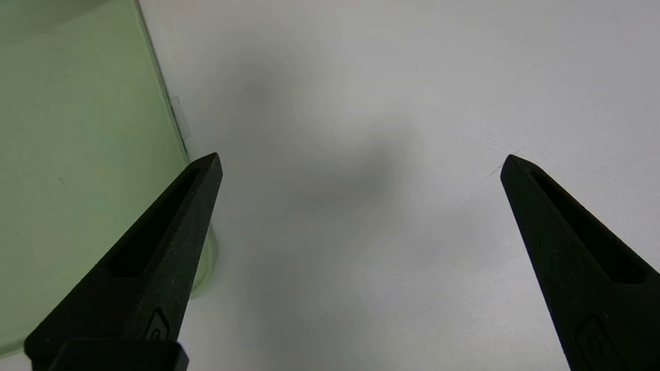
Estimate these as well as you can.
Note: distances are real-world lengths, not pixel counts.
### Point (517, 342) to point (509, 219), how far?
about 7.9 cm

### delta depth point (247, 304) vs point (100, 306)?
about 19.6 cm

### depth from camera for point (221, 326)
about 26.4 cm

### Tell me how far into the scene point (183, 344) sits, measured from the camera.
about 26.9 cm

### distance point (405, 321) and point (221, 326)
about 13.1 cm

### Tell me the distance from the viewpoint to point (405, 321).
about 24.3 cm

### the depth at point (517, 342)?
about 23.2 cm

